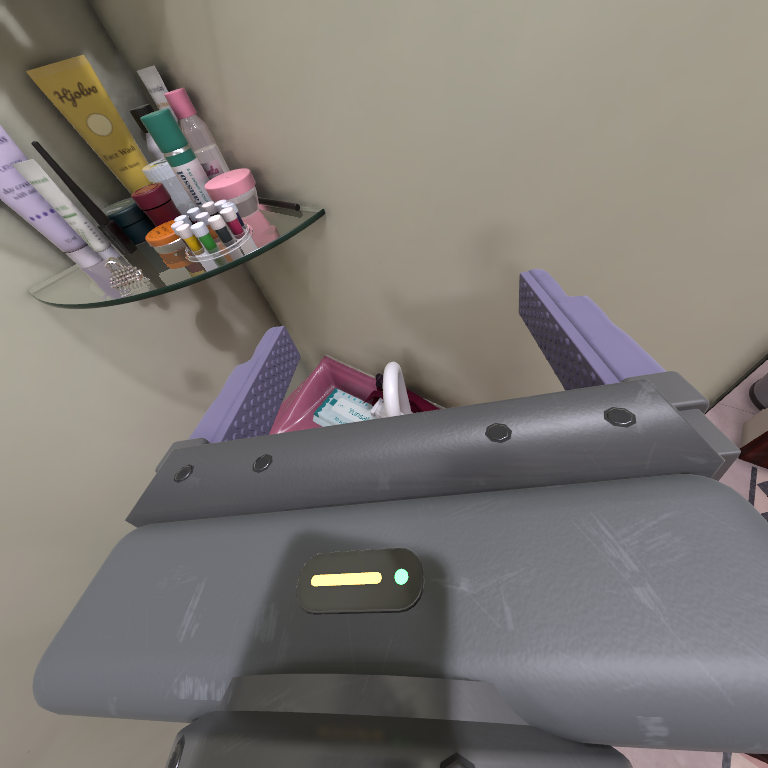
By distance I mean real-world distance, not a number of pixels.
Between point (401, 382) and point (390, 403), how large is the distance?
2.64 inches

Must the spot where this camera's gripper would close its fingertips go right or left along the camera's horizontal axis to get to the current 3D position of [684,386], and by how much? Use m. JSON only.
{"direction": "right", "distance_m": 0.060}

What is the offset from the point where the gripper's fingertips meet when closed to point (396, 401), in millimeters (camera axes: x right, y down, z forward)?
(7, 50, 178)

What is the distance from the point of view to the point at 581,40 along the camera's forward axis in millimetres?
147

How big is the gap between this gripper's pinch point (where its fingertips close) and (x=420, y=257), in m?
0.178

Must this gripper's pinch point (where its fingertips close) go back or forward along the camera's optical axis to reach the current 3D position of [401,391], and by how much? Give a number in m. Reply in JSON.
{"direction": "forward", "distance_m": 0.250}

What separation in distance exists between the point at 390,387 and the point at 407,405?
4.24 inches

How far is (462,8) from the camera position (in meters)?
0.162

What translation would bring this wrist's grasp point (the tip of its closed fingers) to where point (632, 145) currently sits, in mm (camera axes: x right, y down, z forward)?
(124, -94, 13)

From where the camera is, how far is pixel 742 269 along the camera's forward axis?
17.1 cm

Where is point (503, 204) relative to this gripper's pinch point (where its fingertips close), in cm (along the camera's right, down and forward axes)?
(7.9, -9.7, 7.1)

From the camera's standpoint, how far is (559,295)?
0.363ft

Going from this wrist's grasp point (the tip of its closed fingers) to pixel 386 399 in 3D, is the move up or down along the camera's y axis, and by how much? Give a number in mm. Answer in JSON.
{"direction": "down", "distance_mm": 48}

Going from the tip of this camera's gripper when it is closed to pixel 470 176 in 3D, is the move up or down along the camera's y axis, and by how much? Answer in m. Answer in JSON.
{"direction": "up", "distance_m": 0.117}

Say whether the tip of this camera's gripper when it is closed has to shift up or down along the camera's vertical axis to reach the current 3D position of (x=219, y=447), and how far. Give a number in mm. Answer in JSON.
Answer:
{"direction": "down", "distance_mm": 47}

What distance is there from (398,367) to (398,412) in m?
0.054

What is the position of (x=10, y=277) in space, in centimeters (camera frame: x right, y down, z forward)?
(-40.8, -11.6, 33.7)

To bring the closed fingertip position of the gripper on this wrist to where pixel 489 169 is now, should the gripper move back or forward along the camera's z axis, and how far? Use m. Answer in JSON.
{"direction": "forward", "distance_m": 0.060}

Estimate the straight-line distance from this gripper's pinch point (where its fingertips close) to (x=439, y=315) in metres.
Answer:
0.206

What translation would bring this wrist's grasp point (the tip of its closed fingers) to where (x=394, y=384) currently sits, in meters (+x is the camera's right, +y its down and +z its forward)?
(0.004, 0.032, 0.179)
